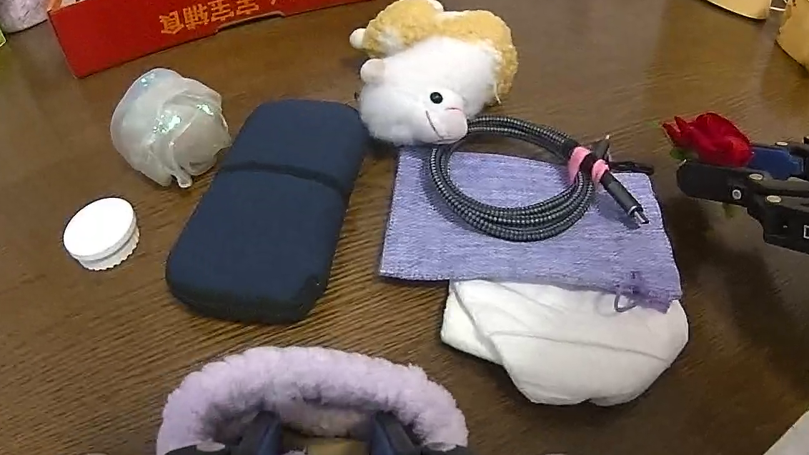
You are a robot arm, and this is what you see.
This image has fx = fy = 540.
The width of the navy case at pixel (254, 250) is seven centimetres.
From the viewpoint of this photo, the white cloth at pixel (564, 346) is twenty centimetres away.
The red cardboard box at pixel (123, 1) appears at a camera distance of thirty-seven centimetres.
